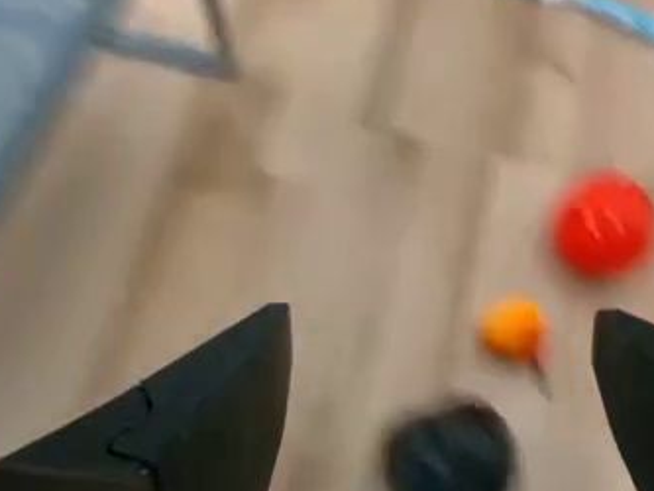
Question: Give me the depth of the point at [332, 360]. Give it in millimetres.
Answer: 321 mm

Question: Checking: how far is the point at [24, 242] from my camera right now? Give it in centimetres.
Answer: 35.3 cm

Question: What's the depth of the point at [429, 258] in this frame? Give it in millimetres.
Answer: 342 mm

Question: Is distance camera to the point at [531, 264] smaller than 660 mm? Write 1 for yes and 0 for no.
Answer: 1

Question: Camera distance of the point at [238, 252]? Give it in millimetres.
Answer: 346 mm

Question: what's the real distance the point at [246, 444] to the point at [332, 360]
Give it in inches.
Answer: 9.4 in

